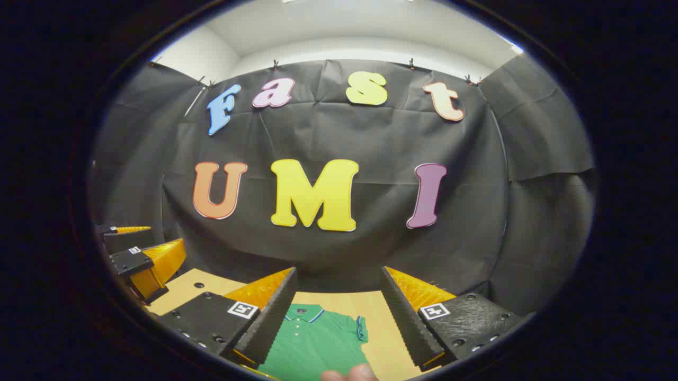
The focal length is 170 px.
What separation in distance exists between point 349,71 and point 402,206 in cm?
82.1

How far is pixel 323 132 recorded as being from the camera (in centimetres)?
66.3

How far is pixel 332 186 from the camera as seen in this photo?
2.142ft

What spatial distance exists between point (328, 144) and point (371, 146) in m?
0.174

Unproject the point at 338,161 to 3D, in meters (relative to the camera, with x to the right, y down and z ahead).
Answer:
(-0.006, -0.148, 0.657)

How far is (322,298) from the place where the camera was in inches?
23.13

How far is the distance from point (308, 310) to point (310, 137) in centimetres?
77.7

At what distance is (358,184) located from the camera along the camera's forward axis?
0.653m

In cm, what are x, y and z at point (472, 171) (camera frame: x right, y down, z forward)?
(63.3, -12.9, 62.5)

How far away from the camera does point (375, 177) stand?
0.654 metres

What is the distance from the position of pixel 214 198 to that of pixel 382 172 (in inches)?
30.10

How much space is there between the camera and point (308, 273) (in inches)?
26.31

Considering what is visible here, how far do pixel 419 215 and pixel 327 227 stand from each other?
0.385 m

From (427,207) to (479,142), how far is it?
50.9cm

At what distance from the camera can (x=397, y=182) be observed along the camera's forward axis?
0.649 meters

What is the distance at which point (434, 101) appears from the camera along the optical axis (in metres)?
0.644

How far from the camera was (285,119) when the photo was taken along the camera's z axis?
2.176 feet

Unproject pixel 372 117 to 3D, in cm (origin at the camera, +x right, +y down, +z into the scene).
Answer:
(13.9, -38.3, 66.6)
